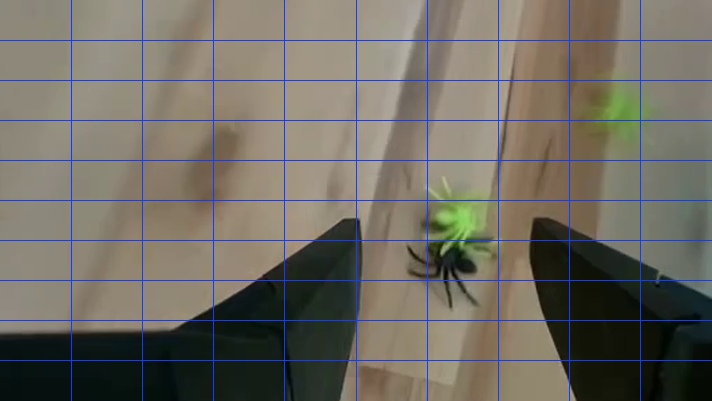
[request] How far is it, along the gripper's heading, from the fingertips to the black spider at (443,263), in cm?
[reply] 5 centimetres
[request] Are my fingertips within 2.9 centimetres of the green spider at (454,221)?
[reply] No
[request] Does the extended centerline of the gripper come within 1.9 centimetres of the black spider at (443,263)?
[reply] No
